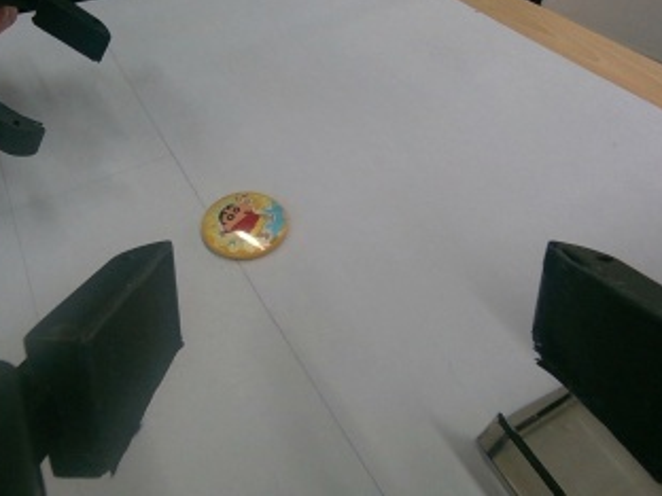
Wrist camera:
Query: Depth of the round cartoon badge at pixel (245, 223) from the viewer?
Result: 23.6 centimeters.
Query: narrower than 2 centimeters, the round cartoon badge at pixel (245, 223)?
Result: No.
